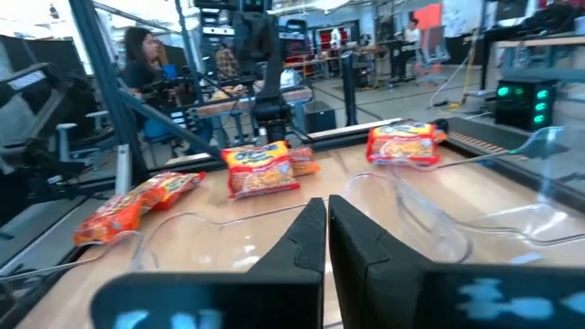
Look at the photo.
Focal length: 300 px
The z-distance from the camera to the spot at x=560, y=56 is 323 cm.
Of the spot at x=469, y=62 and the spot at x=494, y=196, nearest the camera position is the spot at x=494, y=196.
The z-distance from the camera to the spot at x=411, y=73 is 507 cm.
The depth of the spot at x=540, y=169 is 47 cm.
The spot at x=199, y=311 appears at a camera distance of 4 cm.
